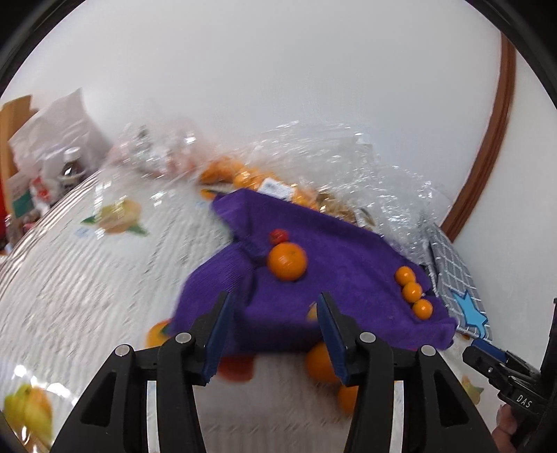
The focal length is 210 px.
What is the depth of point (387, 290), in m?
0.281
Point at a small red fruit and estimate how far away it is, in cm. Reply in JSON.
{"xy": [277, 236], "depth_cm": 26.4}
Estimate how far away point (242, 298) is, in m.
0.161
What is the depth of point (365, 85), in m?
0.360
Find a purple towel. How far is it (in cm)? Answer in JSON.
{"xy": [351, 263], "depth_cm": 31.0}
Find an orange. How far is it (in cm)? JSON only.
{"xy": [287, 260], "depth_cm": 21.5}
